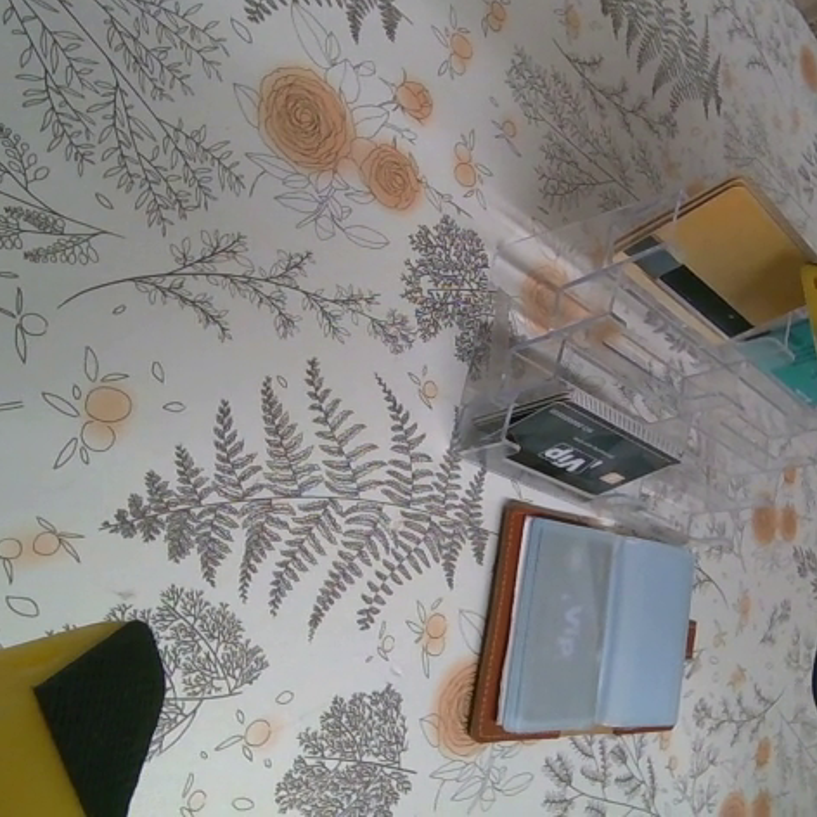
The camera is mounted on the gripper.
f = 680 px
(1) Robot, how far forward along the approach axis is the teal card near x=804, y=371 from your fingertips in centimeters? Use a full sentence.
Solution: The axial distance from the jaws to the teal card near x=804, y=371 is 24.0 centimetres.
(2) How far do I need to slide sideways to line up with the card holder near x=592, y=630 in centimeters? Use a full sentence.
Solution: To line the gripper up with the card holder, it needs to move 5.7 centimetres to the right.
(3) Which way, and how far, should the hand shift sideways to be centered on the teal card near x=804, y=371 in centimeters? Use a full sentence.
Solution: The lateral move that lines the hand up with the teal card near x=804, y=371 is 16.3 centimetres to the right.
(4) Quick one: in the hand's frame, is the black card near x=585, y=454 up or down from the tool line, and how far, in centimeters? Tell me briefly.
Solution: Go 8.1 centimetres down.
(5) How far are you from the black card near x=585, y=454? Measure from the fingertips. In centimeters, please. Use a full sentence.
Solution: Distance from the claw tips to the black card near x=585, y=454 is estimated at 21.4 centimetres.
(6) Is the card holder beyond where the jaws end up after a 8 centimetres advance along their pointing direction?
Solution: Yes.
